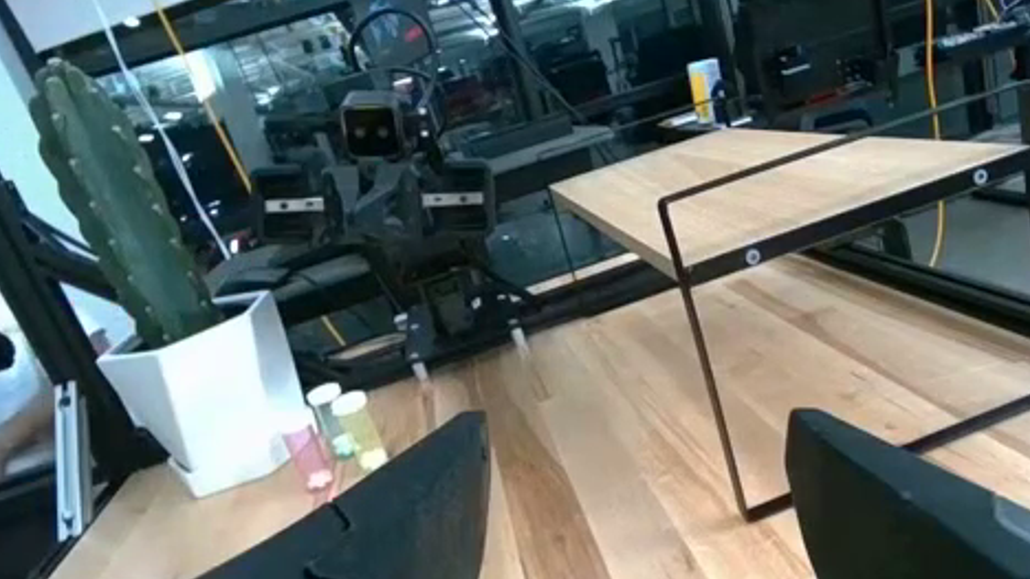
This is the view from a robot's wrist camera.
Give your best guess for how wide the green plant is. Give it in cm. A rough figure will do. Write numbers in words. Six centimetres
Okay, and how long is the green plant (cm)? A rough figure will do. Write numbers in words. Twenty-two centimetres
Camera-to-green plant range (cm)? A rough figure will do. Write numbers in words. Fifty-two centimetres
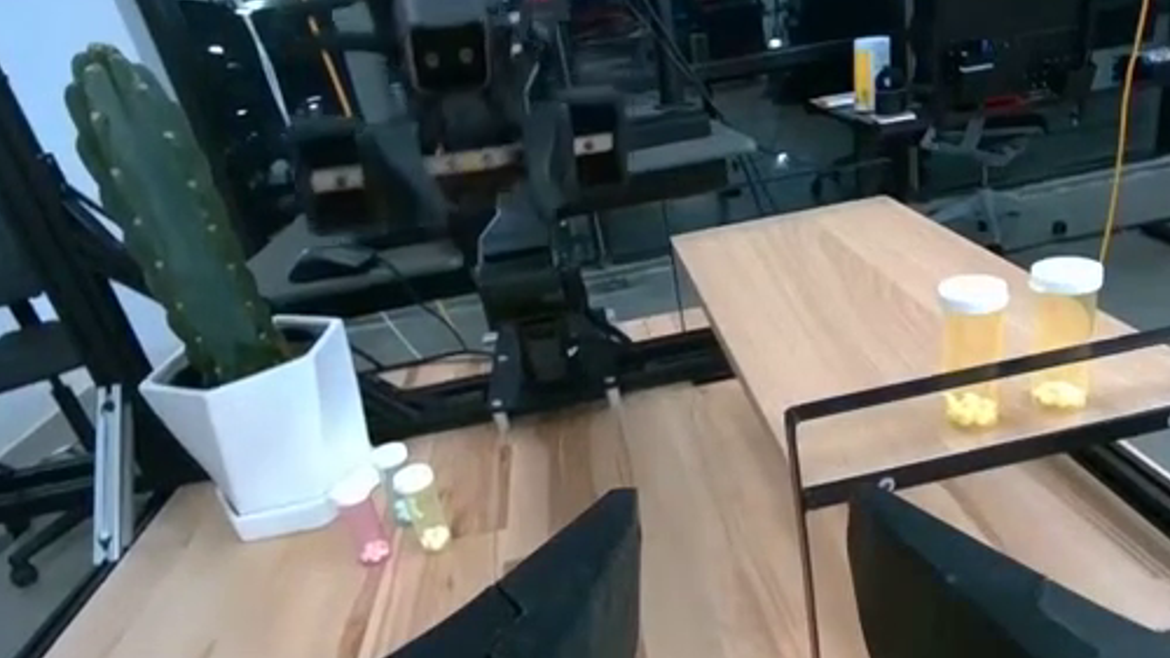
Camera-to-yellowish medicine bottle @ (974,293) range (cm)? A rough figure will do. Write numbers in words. Thirty centimetres
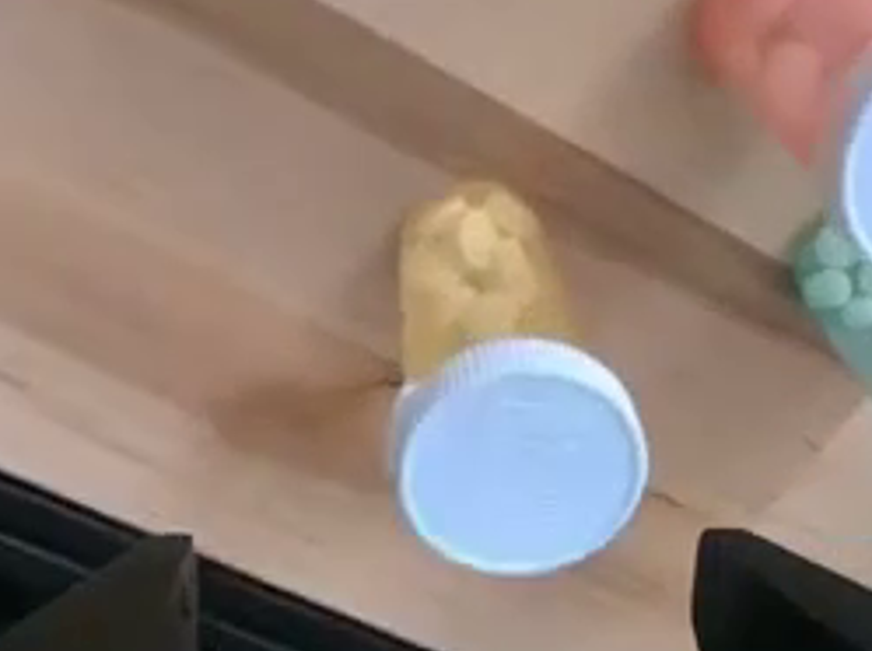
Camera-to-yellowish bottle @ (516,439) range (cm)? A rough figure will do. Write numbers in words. Twelve centimetres
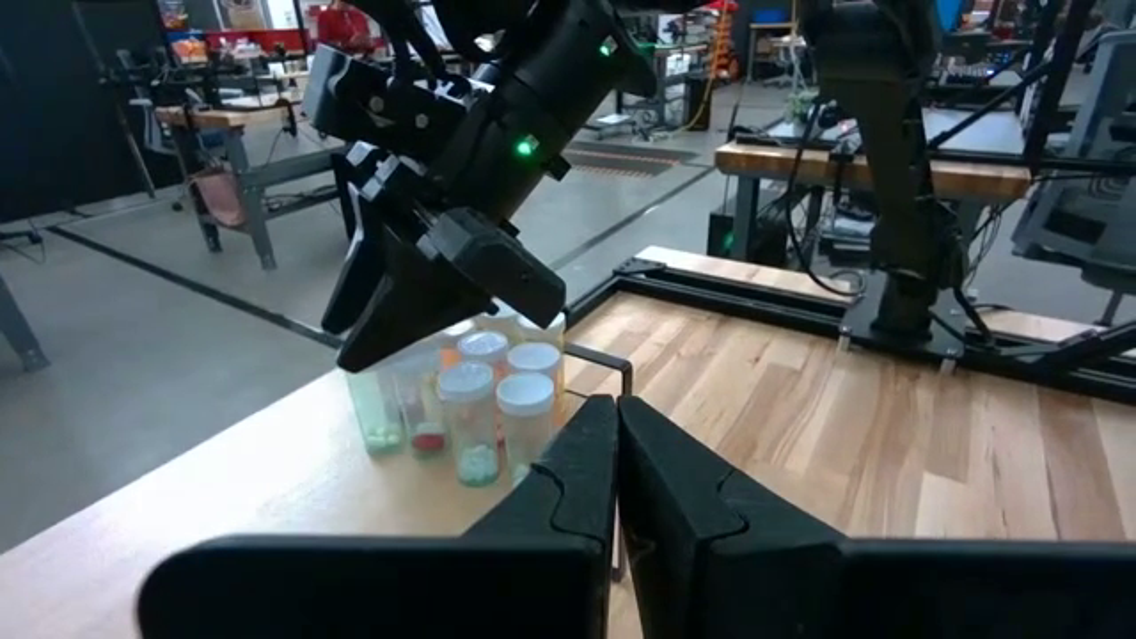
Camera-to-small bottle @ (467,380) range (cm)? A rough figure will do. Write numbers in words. Twenty-seven centimetres
